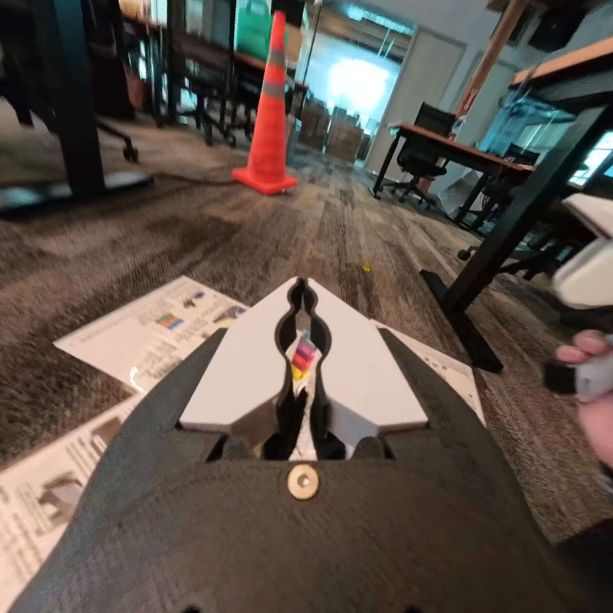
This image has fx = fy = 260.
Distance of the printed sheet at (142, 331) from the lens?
It's 45.9 cm away.
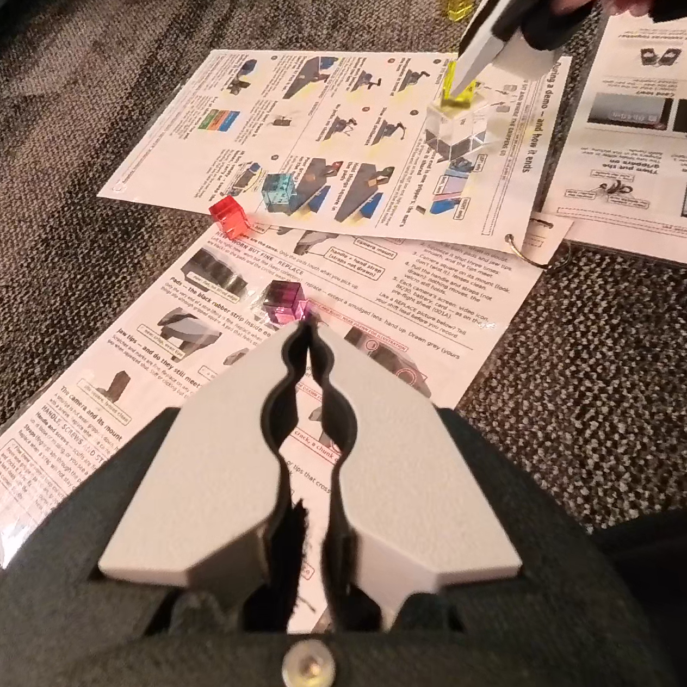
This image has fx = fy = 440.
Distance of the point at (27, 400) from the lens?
It's 34.6 cm away.
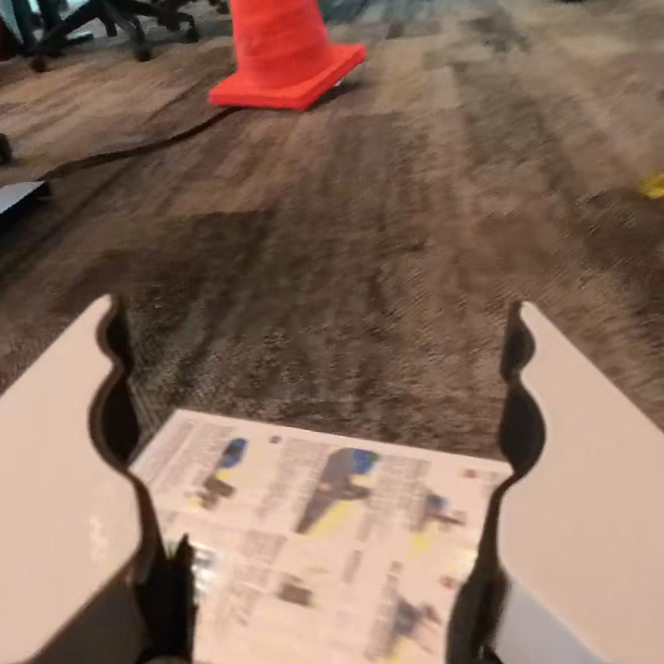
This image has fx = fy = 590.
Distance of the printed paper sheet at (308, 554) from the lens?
It's 37.1 cm away.
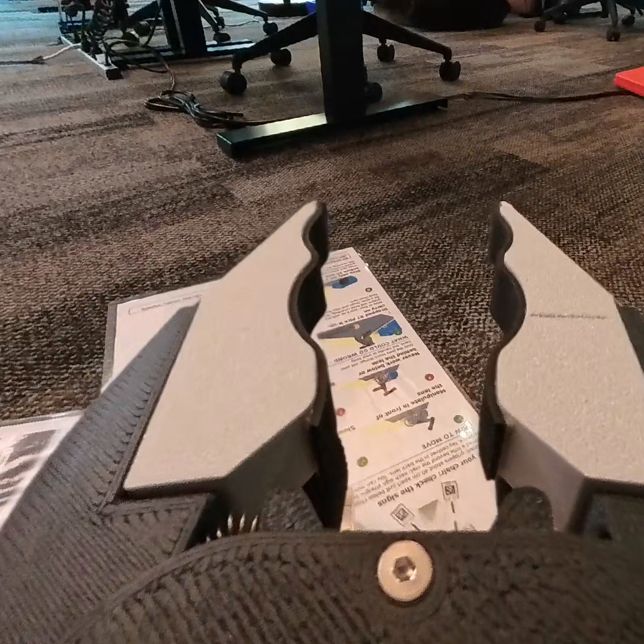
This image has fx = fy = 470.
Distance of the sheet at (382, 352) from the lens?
It's 47.2 cm away.
